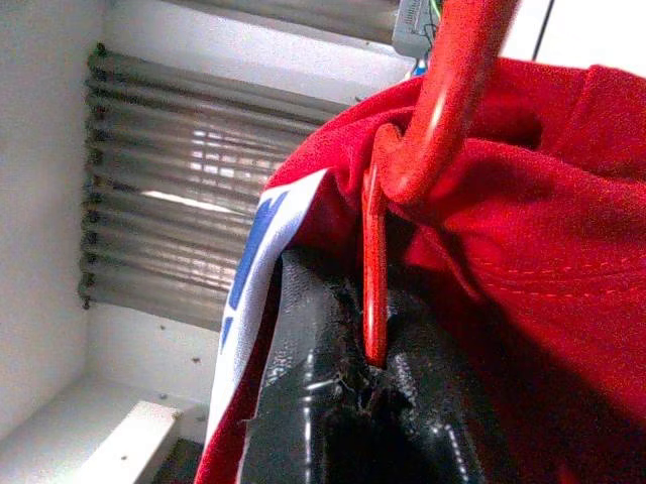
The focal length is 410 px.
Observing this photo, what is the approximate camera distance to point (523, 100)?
87mm

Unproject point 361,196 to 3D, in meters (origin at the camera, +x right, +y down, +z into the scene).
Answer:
(0.008, -0.008, 0.081)

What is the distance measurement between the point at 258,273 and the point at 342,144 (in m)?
0.033

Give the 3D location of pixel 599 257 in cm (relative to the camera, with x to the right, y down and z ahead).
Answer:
(4.6, 0.3, 6.8)

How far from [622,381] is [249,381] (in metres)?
0.070

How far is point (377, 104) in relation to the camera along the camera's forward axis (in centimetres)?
10.2

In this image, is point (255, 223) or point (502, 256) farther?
point (255, 223)

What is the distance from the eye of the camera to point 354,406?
54 millimetres

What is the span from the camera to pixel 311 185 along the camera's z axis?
0.087 meters

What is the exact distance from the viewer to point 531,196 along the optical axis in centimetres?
6.8

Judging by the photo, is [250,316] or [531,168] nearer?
[531,168]

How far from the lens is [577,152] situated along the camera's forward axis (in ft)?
0.275

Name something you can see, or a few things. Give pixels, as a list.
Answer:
- red hanger (444, 102)

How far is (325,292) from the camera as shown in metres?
0.071

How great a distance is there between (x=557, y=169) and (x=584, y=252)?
0.015 metres

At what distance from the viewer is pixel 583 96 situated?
0.083 metres

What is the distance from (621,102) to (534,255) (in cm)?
3.9
